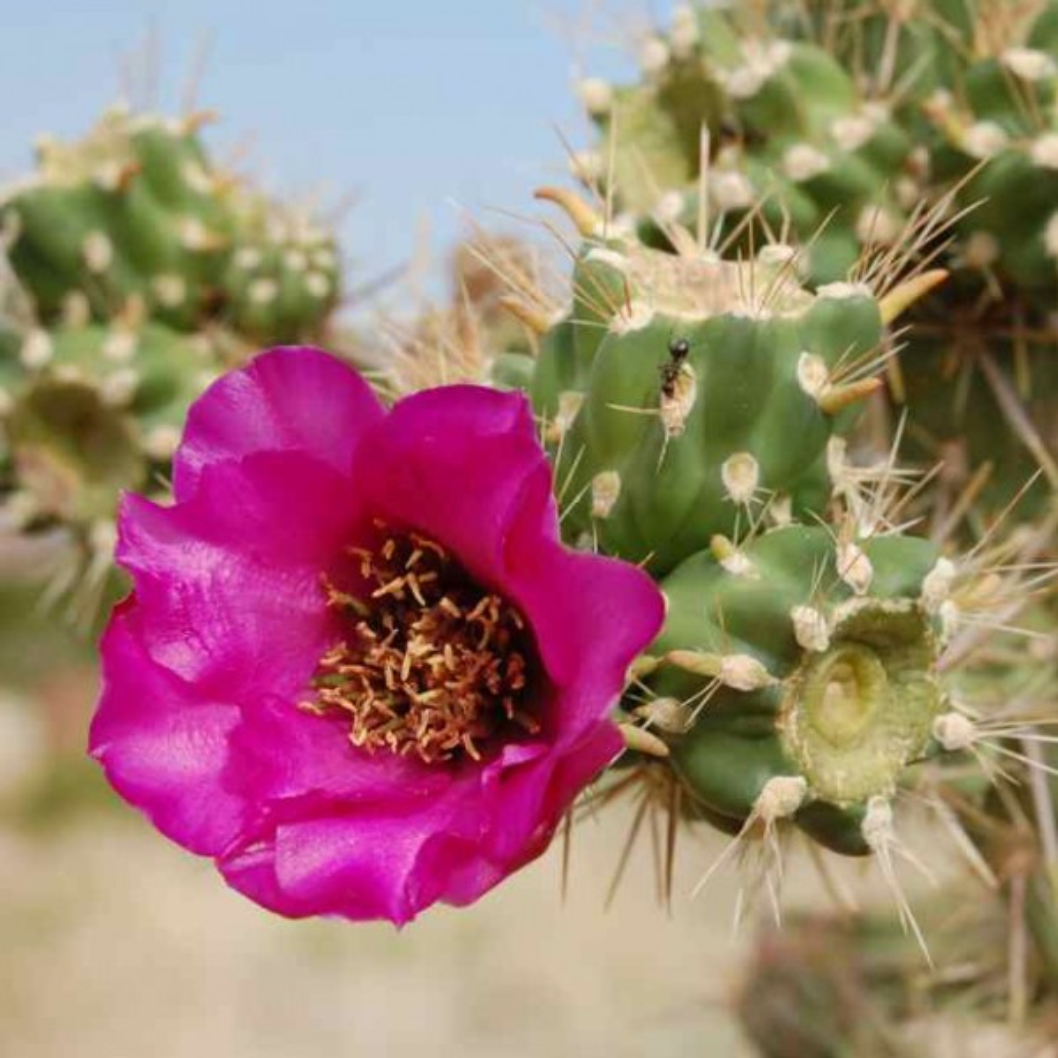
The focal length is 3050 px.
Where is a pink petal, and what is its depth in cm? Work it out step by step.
Position in the image: (166, 745)
Endpoints: (108, 628), (221, 852)
Span in pixels = √((221 - 108)² + (852 - 628)²) = 251 px
Physical span ≈ 2.7 cm
Distance from the camera = focal length · physical span / span in pixels = 3050 · 2.7 / 251 = 32.8 cm
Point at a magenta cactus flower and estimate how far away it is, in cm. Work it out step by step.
Position in the image: (360, 646)
Endpoints: (323, 355), (397, 921)
Span in pixels = √((397 - 323)² + (921 - 355)²) = 571 px
Physical span ≈ 6.1 cm
Distance from the camera = focal length · physical span / span in pixels = 3050 · 6.1 / 571 = 32.6 cm
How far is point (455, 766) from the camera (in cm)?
32.7
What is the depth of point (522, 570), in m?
0.315
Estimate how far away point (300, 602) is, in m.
0.336
